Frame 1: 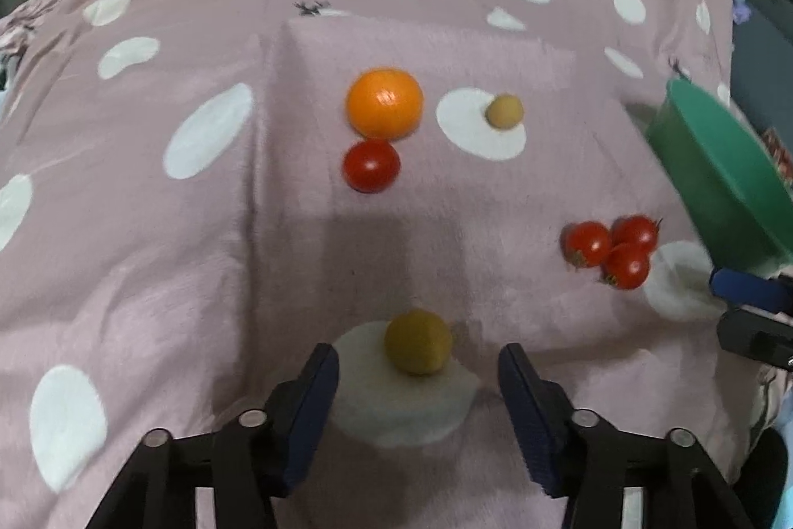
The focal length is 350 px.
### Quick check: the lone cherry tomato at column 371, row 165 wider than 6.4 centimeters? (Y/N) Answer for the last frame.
N

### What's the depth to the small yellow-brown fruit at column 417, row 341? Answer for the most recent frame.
13.9 centimeters

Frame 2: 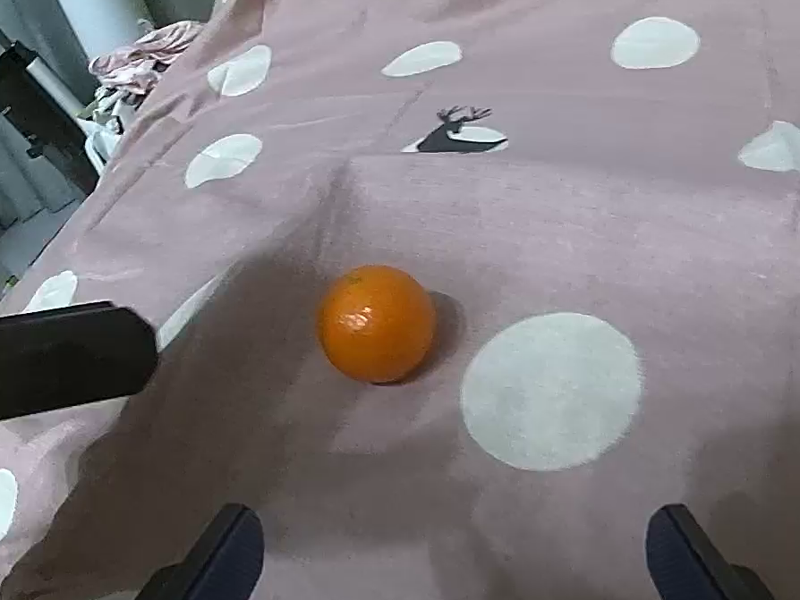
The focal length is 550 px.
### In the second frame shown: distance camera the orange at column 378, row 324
20.1 centimeters

